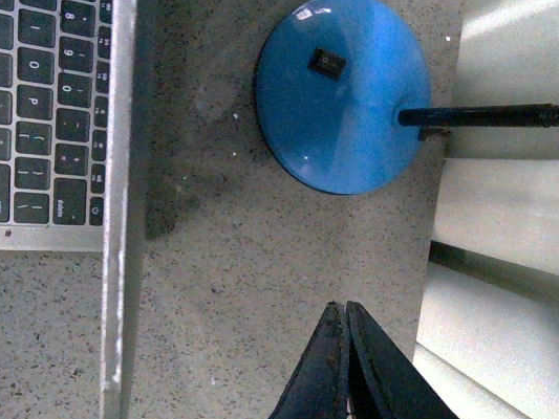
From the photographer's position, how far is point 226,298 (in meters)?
0.293

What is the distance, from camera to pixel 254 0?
27.5 centimetres

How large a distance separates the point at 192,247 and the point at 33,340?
108 mm

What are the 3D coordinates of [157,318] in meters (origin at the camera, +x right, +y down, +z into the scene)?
(-0.080, 0.073, 0.277)

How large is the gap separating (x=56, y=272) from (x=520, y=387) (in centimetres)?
29.8

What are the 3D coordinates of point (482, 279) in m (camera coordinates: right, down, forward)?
(0.167, 0.057, 0.333)

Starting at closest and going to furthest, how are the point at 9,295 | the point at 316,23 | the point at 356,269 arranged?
the point at 9,295
the point at 316,23
the point at 356,269

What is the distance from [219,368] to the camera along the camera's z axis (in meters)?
0.298

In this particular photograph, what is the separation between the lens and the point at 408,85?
0.979 feet

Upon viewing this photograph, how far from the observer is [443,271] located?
0.362 meters

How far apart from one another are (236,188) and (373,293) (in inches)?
5.74

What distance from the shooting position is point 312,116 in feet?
0.913

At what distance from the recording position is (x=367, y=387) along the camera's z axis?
0.075 m

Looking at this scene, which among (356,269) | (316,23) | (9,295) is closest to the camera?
(9,295)

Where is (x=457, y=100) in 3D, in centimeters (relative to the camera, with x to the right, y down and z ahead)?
(15.0, -9.2, 34.5)

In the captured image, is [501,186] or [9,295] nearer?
[9,295]

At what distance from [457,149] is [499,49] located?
0.085 metres

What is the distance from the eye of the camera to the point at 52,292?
253 mm

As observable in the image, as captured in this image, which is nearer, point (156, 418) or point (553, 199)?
point (553, 199)

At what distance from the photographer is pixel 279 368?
316mm

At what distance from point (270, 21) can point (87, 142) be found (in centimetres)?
14.0

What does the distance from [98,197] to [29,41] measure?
3.47 inches

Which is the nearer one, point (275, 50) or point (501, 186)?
point (275, 50)
